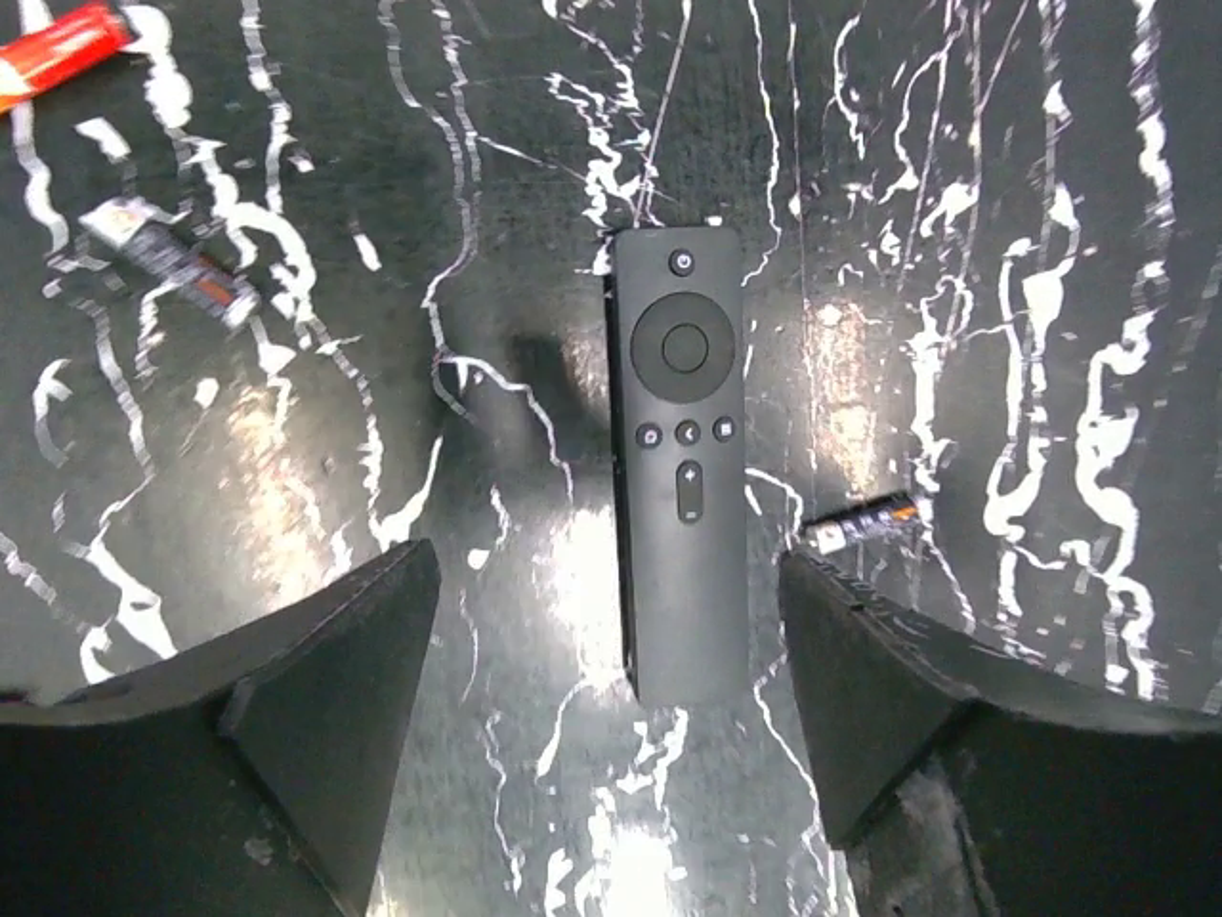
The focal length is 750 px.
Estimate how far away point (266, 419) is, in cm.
21.1
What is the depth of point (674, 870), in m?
0.27
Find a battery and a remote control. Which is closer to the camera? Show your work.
Battery: at (125, 224), depth ≈ 18.7 cm
Remote control: at (676, 304), depth ≈ 21.8 cm
Comparison: 18.7 < 21.8
Answer: battery
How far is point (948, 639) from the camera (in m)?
0.10
